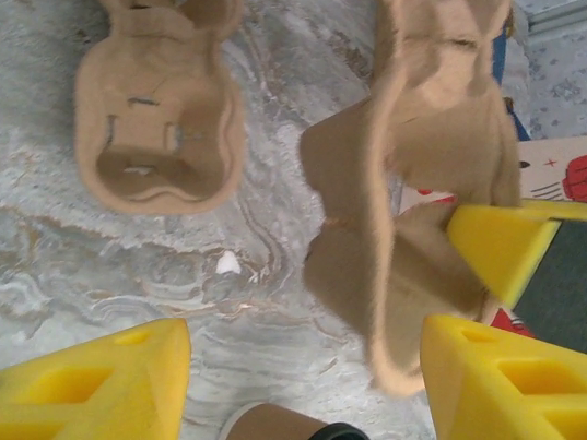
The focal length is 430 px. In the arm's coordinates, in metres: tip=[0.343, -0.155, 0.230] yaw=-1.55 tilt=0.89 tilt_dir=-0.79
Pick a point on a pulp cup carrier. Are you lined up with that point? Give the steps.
Pulp cup carrier: pixel (423, 156)
Spot straight below the gripper: (63, 269)
Offset right in the image: about 0.090 m
Offset up in the image: about 0.054 m
Image right, in the arm's axes = (cos(yaw), sin(yaw)) = (cos(-1.55), sin(-1.55)) = (0.021, -1.000)
Image up, in the arm's axes = (-sin(yaw), cos(yaw)) = (1.000, 0.021)
Move = offset right * image right + offset up * image up = 0.090 * (0.021, -1.000) + 0.054 * (1.000, 0.021) = (0.056, -0.089) m
Goal = tip + move = (0.343, -0.155) + (0.056, -0.089) = (0.399, -0.244) m
Distance to move = sqrt(0.056^2 + (-0.089)^2) = 0.105 m
Lined up (within 0.02 m)? 0.105 >= 0.02, so no
